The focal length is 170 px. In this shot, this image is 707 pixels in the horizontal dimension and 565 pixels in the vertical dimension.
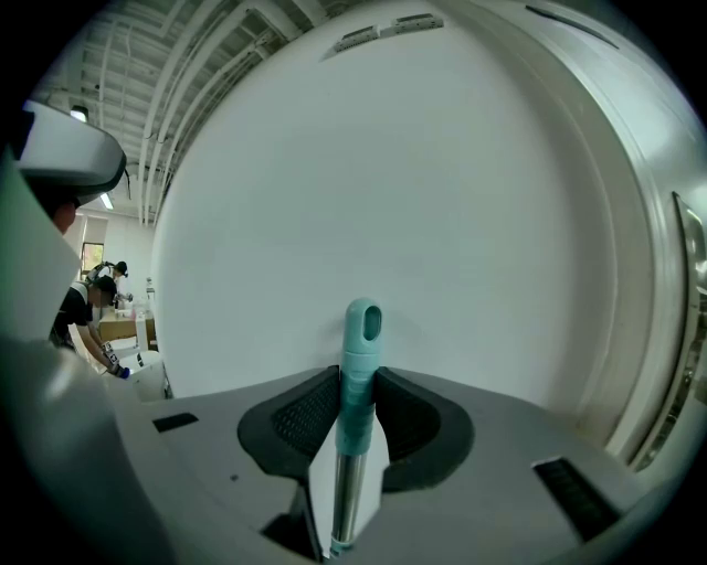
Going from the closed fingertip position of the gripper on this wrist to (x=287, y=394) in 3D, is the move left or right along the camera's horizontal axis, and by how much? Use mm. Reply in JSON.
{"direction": "left", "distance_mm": 24}

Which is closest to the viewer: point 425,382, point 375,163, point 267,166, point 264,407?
point 264,407

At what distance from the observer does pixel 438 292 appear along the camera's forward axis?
9.7 centimetres

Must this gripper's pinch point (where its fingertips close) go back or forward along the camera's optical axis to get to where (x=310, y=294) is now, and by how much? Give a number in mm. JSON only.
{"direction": "forward", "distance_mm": 32}

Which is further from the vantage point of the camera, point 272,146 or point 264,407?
point 272,146

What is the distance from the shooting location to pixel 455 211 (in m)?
0.09

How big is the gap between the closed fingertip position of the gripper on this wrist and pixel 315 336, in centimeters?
4.1

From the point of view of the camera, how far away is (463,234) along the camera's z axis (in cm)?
9.1

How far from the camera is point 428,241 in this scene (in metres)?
0.10

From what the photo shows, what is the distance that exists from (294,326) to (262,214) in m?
0.14

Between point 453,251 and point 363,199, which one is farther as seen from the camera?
point 363,199

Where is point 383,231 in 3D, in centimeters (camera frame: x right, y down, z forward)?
(2.0, -3.6, 11.3)

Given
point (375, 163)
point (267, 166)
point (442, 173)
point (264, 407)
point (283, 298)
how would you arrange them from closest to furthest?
point (264, 407) < point (442, 173) < point (375, 163) < point (283, 298) < point (267, 166)

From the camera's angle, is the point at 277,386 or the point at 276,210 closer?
the point at 277,386

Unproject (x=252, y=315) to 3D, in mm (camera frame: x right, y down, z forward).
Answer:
(-121, 38, 176)

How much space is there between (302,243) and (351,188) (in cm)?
6.4

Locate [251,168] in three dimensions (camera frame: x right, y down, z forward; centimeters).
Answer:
(-15.6, -17.2, 19.7)

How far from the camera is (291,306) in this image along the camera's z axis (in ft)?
0.49

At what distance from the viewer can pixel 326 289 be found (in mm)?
132

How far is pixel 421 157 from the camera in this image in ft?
0.33

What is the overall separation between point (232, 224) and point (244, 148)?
0.503 feet

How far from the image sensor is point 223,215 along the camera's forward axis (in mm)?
218

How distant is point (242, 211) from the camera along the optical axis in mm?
196

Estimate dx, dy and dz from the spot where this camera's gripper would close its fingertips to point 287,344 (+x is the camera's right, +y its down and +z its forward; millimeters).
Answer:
(-59, 7, 44)

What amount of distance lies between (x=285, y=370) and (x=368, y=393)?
10.0 centimetres

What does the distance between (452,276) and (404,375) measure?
65 mm

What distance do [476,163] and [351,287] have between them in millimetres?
126
